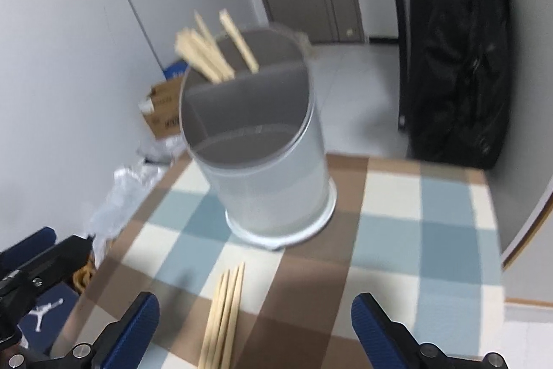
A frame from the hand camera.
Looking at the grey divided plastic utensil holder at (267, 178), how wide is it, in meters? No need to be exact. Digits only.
0.10
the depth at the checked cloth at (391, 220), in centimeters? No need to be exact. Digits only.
23
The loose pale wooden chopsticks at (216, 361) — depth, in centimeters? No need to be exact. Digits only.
19
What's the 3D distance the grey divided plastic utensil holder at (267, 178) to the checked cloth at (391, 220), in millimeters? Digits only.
134
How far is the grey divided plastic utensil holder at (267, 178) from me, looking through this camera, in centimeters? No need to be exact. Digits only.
18
